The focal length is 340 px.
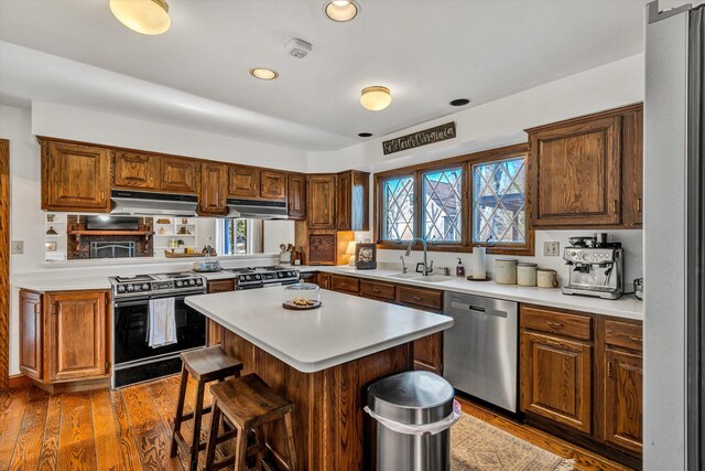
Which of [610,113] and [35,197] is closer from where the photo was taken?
[610,113]

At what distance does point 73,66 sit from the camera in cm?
236

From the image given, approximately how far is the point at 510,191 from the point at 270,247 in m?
3.13

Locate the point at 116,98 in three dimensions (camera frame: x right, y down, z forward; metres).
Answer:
(-2.03, -1.17, 2.90)

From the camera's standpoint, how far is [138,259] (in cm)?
372

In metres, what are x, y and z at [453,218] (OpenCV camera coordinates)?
(1.12, -0.18, 3.77)

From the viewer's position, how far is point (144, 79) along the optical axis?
2.55 metres

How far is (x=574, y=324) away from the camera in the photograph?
2.17 m

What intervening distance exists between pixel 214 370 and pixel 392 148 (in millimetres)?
2940

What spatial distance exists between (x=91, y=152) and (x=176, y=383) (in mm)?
2301

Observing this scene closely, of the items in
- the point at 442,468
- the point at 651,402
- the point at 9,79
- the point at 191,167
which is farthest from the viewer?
the point at 191,167

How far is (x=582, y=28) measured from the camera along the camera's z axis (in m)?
1.91

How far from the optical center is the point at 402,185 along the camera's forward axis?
172 inches

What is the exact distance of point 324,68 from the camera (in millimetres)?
2389

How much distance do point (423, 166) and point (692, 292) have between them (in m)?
3.52

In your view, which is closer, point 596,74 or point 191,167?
point 596,74

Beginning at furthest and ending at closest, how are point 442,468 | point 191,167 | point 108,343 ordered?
1. point 191,167
2. point 108,343
3. point 442,468

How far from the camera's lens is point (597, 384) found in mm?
2072

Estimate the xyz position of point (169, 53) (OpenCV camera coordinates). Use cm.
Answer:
(-118, -117, 218)

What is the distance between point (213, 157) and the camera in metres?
3.93

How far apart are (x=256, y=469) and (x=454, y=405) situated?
1.13 m

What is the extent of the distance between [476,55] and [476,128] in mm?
958

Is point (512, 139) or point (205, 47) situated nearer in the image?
point (205, 47)
